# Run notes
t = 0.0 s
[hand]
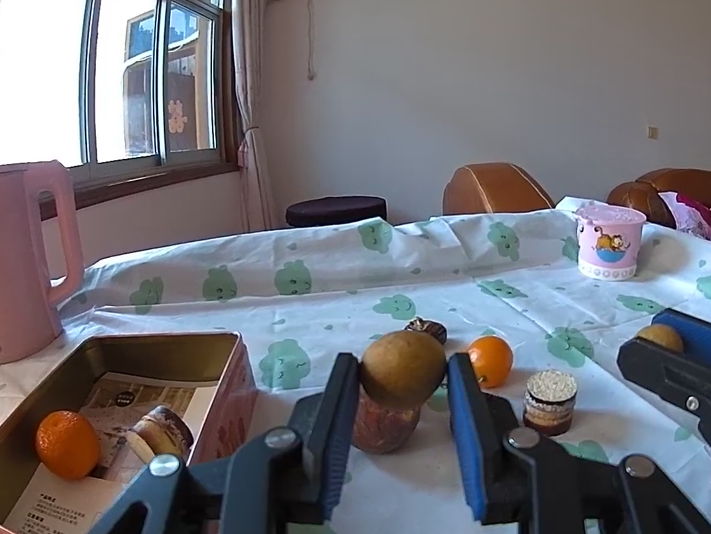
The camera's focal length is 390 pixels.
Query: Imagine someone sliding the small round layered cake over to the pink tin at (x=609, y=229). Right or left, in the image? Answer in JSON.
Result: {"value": "right"}
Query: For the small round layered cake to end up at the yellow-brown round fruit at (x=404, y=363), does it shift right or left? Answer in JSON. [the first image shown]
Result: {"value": "right"}
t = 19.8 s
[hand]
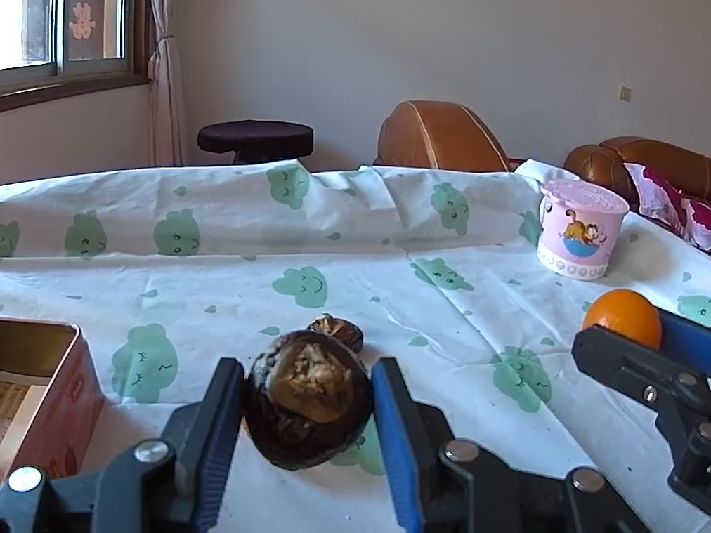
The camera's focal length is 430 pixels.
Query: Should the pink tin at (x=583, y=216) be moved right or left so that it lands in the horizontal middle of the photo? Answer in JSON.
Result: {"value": "left"}
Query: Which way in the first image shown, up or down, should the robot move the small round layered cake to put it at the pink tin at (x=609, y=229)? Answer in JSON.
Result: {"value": "up"}
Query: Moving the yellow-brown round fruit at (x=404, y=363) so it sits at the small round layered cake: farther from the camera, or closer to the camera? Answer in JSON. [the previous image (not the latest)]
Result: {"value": "farther"}
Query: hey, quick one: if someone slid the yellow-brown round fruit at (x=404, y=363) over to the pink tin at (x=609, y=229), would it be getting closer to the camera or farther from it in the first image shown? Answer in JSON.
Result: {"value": "farther"}
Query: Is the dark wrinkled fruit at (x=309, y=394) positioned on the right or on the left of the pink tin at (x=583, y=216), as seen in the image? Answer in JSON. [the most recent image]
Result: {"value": "left"}
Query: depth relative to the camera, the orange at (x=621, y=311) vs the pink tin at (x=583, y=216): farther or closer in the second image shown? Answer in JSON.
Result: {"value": "closer"}
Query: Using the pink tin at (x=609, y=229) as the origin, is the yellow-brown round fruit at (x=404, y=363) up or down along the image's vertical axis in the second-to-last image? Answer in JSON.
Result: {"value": "down"}
